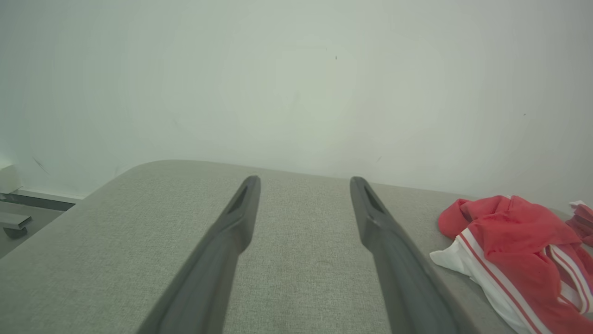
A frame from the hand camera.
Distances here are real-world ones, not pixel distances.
Point (94,68) and point (374,224) sit about seventy-nine centimetres from each other.
Point (271,311) is at a depth of twenty-one centimetres.
The range from the camera to point (497,52) is fifty-five centimetres.
Measured from the camera, the farther of point (423,74) and point (374,224) is point (423,74).
The direct distance between point (216,81) and point (271,311) works out to fifty-five centimetres.
Point (69,131) and point (423,74) sit about one hundred one centimetres from each other.
